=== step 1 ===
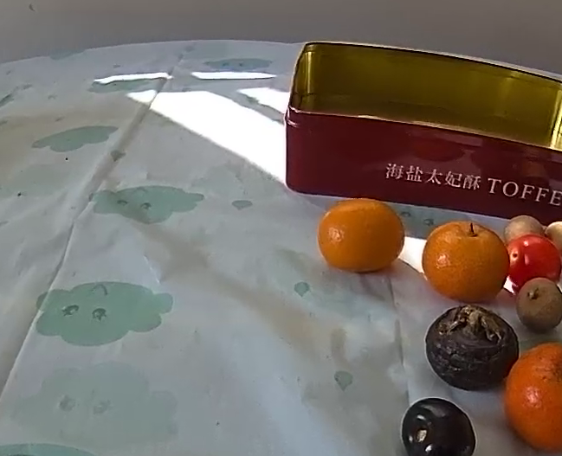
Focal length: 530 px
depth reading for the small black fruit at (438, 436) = 16.0 cm
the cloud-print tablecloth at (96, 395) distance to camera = 19.3 cm
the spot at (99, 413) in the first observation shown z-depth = 18.6 cm
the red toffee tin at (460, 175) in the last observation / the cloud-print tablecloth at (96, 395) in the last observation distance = 22.9 cm
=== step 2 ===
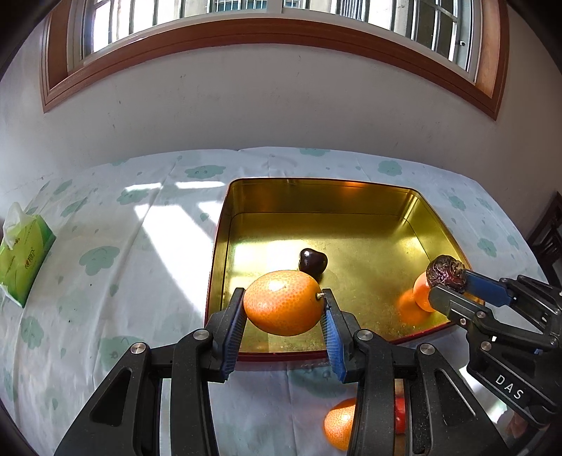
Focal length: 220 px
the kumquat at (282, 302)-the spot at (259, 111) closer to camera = The kumquat at (282, 302)
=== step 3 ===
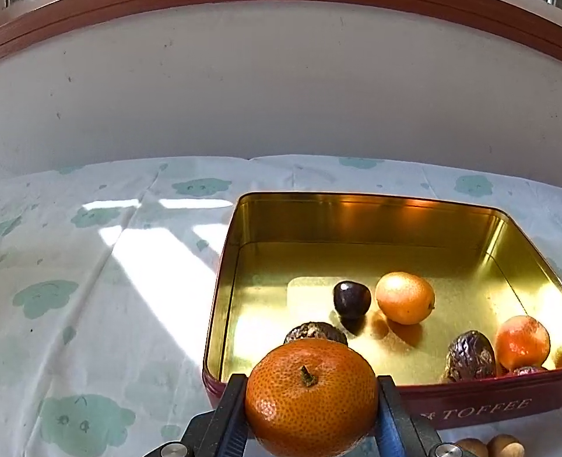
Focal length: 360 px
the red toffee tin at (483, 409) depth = 15.2 cm
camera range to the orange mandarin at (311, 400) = 8.7 cm
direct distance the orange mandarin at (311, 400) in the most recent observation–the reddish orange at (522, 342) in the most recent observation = 17.5 cm
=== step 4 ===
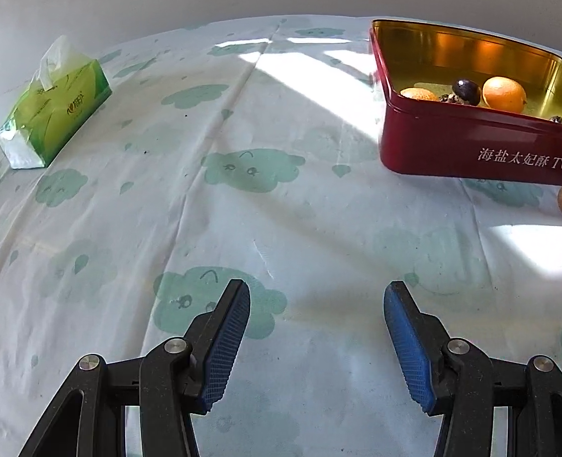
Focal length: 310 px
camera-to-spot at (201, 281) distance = 14.9 cm
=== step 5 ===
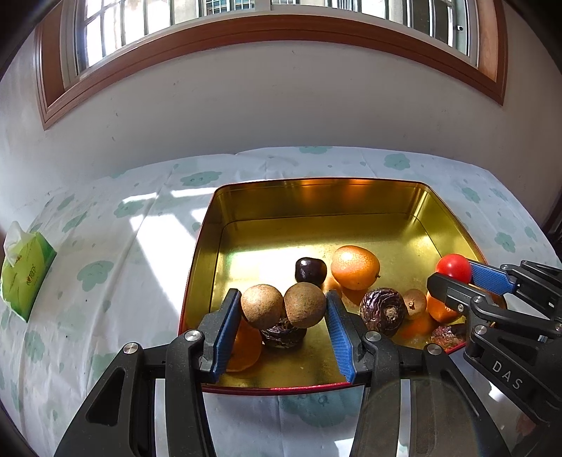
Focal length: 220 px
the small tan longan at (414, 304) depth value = 13.9 cm
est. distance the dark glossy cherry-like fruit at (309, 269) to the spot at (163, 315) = 13.2 cm
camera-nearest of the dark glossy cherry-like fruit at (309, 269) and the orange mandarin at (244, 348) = The orange mandarin
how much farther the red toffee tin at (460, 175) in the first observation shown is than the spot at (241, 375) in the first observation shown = 9.7 cm
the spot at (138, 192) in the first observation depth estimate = 32.4 cm
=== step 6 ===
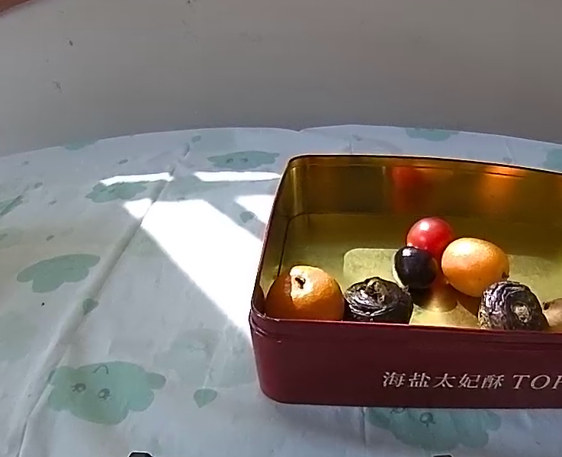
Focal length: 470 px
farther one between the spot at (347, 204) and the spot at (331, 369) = The spot at (347, 204)
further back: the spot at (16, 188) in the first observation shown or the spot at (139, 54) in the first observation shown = The spot at (139, 54) in the first observation shown
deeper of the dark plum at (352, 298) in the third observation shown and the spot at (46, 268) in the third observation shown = The spot at (46, 268) in the third observation shown
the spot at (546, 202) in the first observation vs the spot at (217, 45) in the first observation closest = The spot at (546, 202) in the first observation
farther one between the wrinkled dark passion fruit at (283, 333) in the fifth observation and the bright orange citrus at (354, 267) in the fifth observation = The bright orange citrus
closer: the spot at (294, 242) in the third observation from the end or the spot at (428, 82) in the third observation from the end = The spot at (294, 242) in the third observation from the end
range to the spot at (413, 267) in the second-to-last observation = 18.6 cm
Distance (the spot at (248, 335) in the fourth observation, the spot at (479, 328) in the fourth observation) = 10.5 cm
